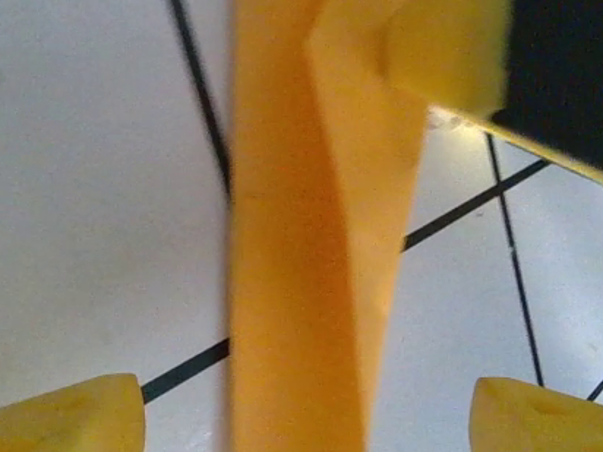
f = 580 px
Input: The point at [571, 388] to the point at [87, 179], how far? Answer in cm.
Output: 20 cm.
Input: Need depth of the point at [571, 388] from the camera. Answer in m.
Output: 0.23 m.
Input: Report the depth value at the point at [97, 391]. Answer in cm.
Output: 8 cm.
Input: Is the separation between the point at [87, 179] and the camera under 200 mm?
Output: Yes.
